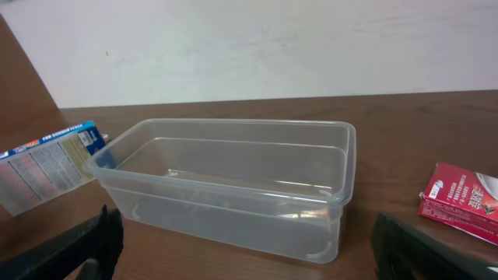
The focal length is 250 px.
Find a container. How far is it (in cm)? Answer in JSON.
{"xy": [257, 162], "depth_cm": 36.2}
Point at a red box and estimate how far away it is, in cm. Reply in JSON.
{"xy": [459, 203], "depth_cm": 24.6}
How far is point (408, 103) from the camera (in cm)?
50.0
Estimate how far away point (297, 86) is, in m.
0.60
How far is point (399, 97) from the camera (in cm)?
52.6
